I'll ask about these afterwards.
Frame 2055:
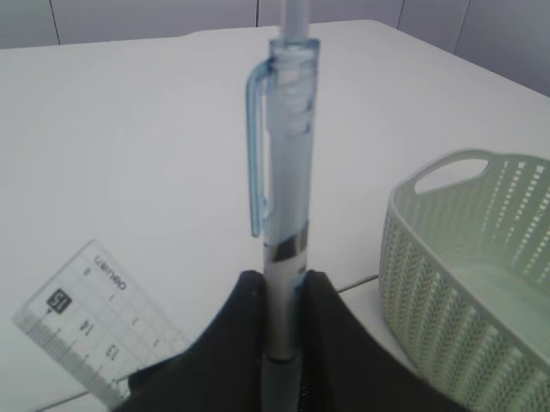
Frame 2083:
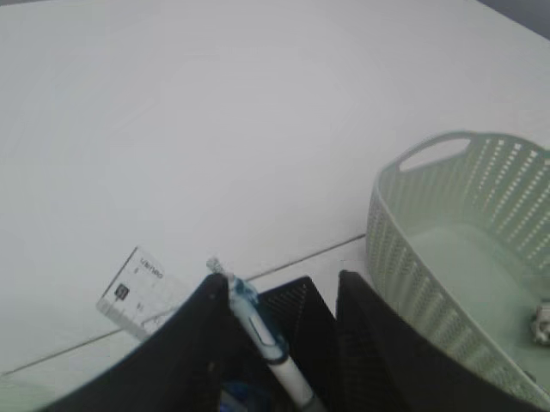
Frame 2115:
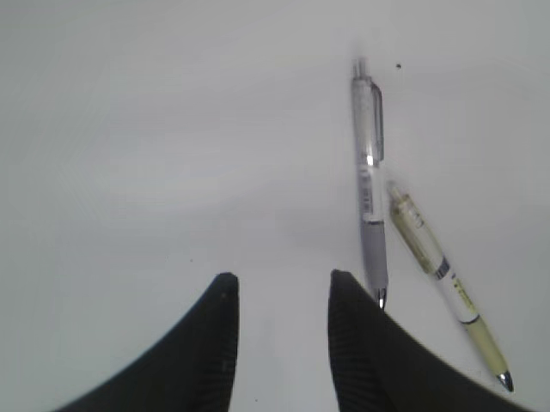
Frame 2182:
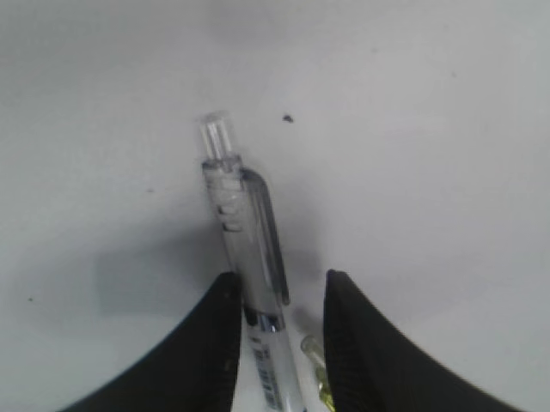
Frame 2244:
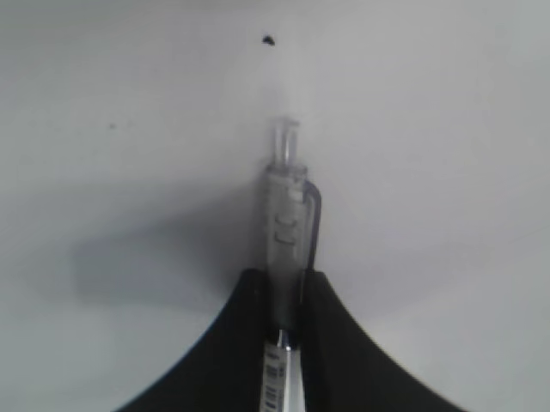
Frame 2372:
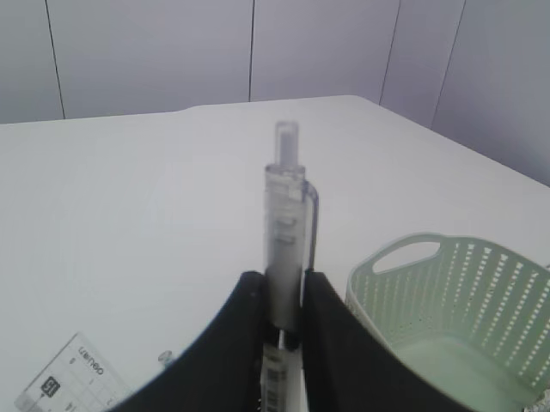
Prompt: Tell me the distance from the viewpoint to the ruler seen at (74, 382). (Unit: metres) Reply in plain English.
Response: Judging by eye, the ruler seen at (74, 382) is 0.146 m from the camera.

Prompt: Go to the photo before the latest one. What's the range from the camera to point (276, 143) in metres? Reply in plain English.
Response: The depth of point (276, 143) is 0.104 m.

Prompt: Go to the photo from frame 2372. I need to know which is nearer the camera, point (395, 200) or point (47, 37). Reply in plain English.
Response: Depth-wise, of point (395, 200) and point (47, 37), the nearer is point (395, 200).

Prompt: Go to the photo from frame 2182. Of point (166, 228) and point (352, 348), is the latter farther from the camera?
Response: Nope

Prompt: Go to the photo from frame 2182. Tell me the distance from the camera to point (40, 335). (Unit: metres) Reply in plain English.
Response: Judging by eye, point (40, 335) is 0.124 m from the camera.

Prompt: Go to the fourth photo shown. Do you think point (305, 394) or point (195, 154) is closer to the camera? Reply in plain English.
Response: Of point (305, 394) and point (195, 154), nearest the camera position is point (195, 154).

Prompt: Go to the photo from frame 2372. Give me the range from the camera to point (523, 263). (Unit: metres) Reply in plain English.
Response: The camera depth at point (523, 263) is 0.315 m.

